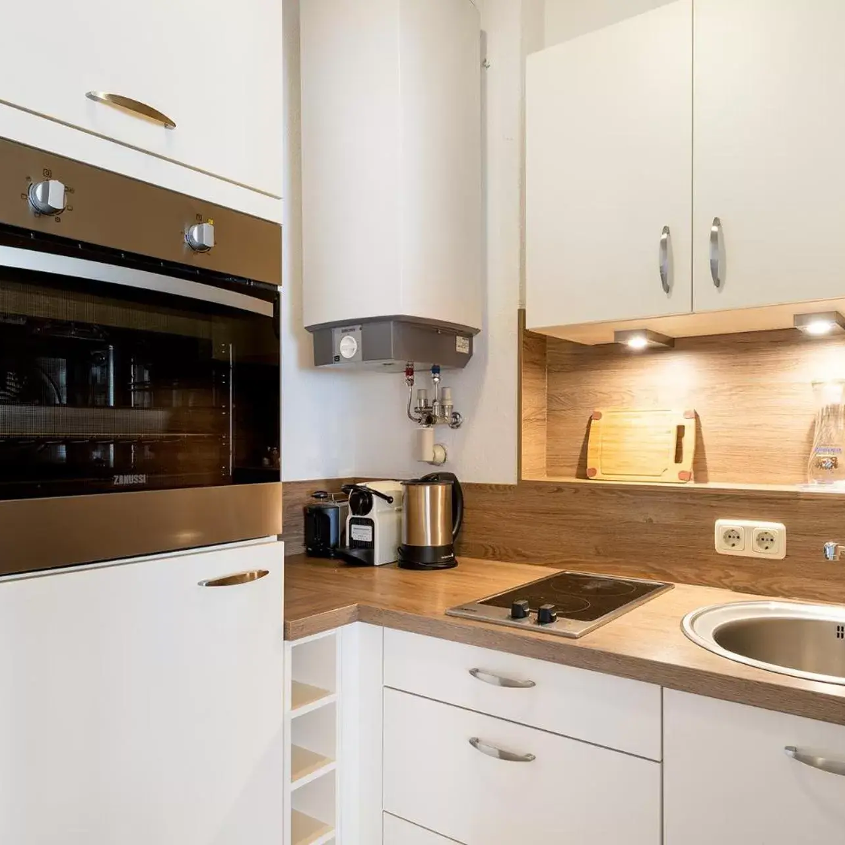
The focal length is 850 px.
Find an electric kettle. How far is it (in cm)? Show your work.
Pixel: (431, 521)
Opposite edges: (423, 568), (438, 473)
Size in pixels = √((438 - 423)² + (568 - 473)²) = 96 px
Physical size ≈ 23.5 cm
Distance = focal length × physical size / size in pixels = 850 × 23.5 / 96 = 208.1 cm
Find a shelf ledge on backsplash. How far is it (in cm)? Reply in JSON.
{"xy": [764, 490], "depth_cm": 174.5}
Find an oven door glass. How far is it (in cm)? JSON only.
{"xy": [70, 369], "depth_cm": 127.7}
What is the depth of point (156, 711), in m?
1.35
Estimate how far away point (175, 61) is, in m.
1.38
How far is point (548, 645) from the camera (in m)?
1.46
